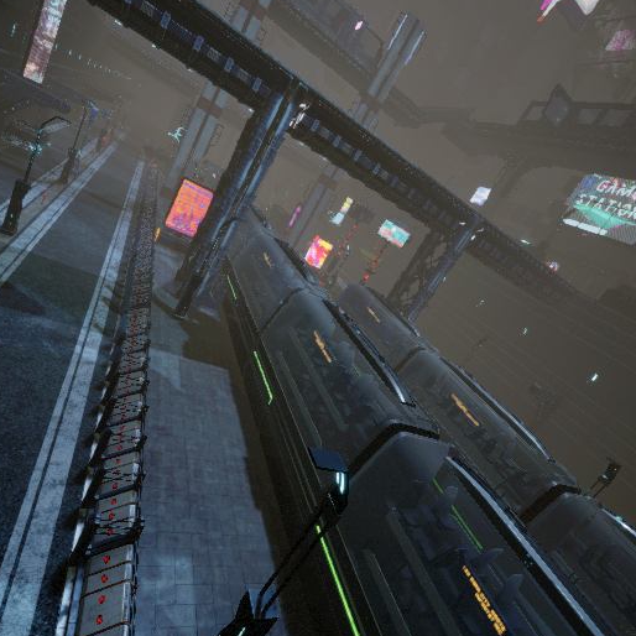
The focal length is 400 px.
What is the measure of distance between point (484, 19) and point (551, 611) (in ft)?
319

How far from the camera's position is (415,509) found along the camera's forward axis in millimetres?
9730

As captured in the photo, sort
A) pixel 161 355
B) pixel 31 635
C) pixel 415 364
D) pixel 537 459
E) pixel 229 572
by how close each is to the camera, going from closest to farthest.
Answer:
1. pixel 31 635
2. pixel 229 572
3. pixel 161 355
4. pixel 415 364
5. pixel 537 459

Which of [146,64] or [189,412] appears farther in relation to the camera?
[146,64]

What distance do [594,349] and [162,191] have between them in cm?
3996

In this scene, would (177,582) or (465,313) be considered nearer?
(177,582)

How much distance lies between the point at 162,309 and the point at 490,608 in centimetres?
1725

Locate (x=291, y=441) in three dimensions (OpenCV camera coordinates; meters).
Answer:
(-0.82, 3.81, 12.15)

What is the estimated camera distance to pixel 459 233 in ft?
82.1

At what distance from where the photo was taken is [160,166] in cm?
5604

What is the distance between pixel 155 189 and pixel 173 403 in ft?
96.9

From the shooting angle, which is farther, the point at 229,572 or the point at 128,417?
the point at 128,417

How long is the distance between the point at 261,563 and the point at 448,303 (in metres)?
35.8

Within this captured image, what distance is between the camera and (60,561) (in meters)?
7.72

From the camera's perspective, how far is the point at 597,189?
4340 centimetres

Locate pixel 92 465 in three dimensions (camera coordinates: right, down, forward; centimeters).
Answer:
(-562, 369, 981)

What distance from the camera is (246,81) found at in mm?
17466

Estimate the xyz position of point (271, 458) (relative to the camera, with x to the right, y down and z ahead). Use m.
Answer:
(-1.53, 4.67, 13.05)

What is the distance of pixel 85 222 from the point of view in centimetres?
2378

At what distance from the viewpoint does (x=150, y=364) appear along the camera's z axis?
14847 millimetres

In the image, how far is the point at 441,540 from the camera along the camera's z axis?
9002 millimetres

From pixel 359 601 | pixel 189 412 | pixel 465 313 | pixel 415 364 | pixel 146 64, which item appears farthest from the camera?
pixel 146 64

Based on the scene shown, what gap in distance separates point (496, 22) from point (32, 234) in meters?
88.8
